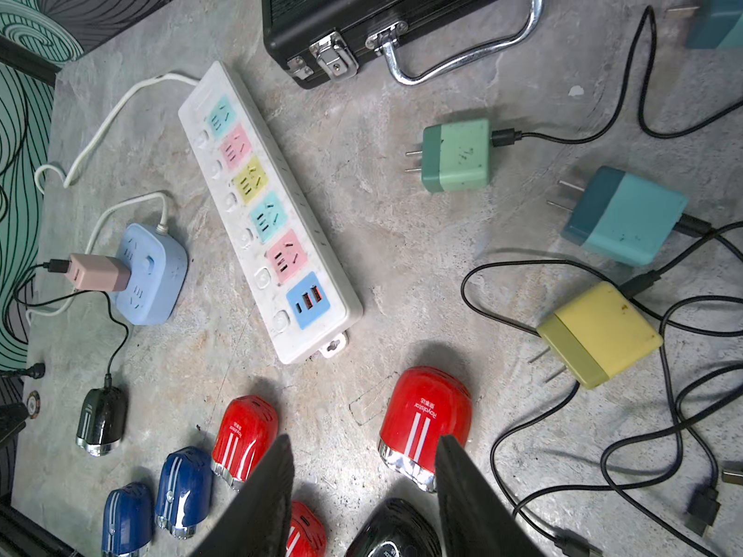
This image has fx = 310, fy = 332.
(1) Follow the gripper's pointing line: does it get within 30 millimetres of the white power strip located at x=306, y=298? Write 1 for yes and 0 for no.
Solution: 0
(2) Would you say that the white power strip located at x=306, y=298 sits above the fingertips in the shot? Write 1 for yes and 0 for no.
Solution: 1.
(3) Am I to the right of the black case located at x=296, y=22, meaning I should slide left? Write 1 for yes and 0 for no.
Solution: 1
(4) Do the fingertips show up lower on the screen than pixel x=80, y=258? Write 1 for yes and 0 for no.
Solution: 1.
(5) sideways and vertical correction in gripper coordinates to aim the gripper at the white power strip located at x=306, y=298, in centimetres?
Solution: Shift 4.5 centimetres to the left and 4.4 centimetres down.
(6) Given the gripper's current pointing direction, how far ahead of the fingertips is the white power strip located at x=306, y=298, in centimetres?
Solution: 16.1 centimetres ahead.
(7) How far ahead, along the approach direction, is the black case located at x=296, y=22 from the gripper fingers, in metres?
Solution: 0.239 metres more.
